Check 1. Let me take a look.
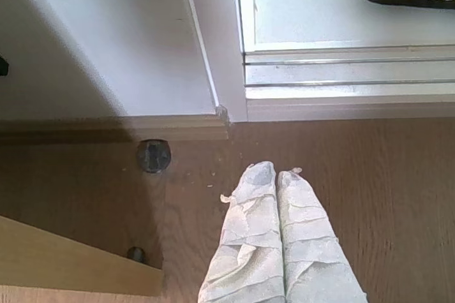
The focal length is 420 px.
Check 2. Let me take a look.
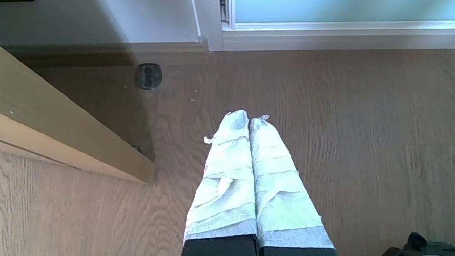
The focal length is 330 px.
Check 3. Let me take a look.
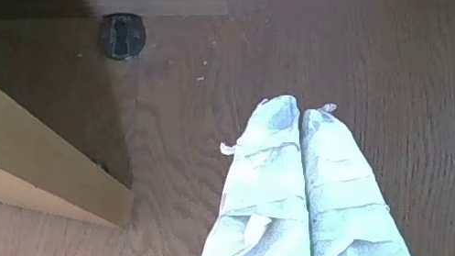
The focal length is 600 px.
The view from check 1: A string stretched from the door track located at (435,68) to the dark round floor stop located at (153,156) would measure 0.502m.
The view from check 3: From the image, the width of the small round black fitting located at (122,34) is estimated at 0.060m.
